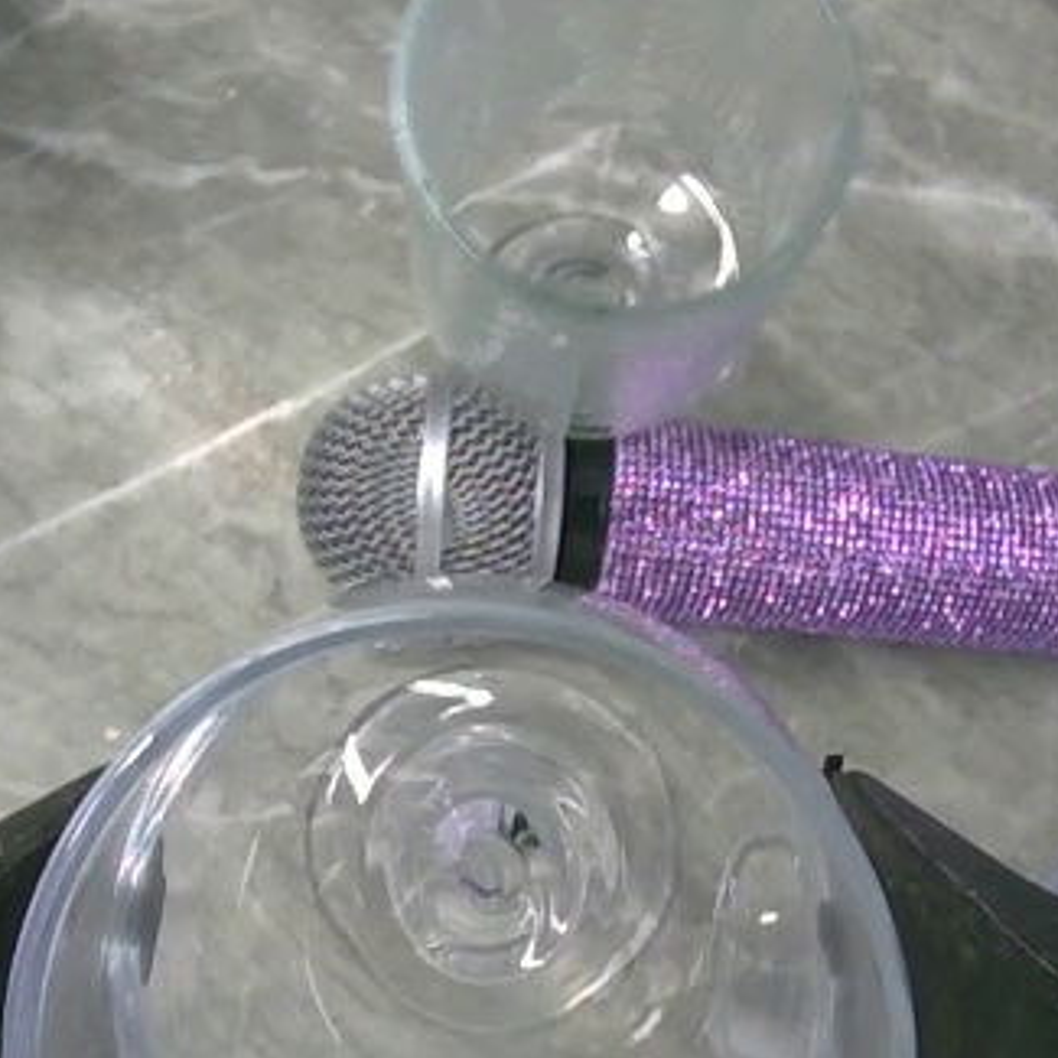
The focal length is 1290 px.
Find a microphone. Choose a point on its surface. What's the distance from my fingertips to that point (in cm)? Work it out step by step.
Where the fingertips would meet: pixel (482, 799), depth ≈ 14.9 cm
Microphone: pixel (704, 525), depth ≈ 24.7 cm
Forward = object depth − fingertip depth = 24.7 − 14.9 = 9.8 cm
Right of the fingertips ≈ 3.9 cm
Down from the fingertips ≈ -4.0 cm
Distance = √(forward² + right² + down²) = √(9.8² + 3.9² + (-4.0)²) = 11.3 cm
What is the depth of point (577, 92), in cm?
23.1
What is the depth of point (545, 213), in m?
0.284
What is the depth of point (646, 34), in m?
0.211
